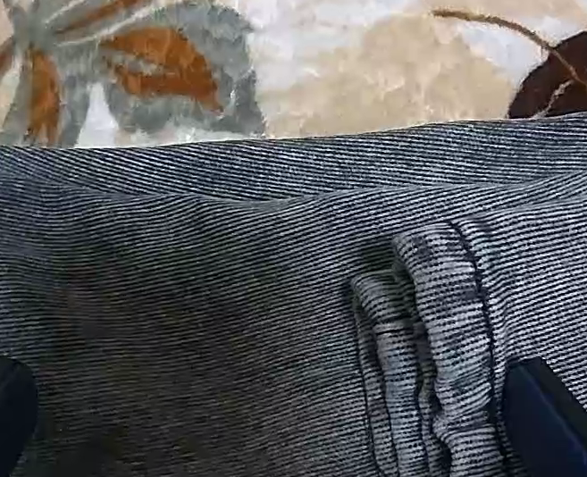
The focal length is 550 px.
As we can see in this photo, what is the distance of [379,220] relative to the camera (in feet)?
0.431

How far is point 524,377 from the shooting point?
95mm

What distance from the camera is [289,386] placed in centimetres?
12.0

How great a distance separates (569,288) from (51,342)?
0.121 m

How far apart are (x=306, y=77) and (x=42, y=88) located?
9.6cm

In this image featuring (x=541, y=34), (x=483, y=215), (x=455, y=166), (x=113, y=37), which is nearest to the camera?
(x=483, y=215)

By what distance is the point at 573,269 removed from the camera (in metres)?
0.109

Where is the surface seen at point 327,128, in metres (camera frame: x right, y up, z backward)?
(0.010, 0.032, -0.157)

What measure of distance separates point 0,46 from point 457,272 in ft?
0.629

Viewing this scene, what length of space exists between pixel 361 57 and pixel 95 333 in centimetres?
11.2

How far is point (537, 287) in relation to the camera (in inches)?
4.23

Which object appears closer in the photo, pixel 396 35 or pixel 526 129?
pixel 526 129

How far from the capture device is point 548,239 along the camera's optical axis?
4.36 inches

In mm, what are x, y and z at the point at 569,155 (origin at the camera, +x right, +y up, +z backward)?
(73, 21, -130)

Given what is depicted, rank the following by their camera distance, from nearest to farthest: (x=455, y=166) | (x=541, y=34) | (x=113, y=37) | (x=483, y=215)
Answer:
(x=483, y=215) < (x=455, y=166) < (x=541, y=34) < (x=113, y=37)

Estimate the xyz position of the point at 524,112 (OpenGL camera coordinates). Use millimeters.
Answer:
(69, 37, -150)

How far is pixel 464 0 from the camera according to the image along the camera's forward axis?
0.166 m

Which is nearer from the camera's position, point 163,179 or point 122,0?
point 163,179

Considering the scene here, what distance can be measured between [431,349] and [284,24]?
119mm

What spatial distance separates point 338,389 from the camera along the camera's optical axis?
0.391 ft

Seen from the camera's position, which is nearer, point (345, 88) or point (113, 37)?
point (345, 88)

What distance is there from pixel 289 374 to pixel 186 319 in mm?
28

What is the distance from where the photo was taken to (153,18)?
182 mm
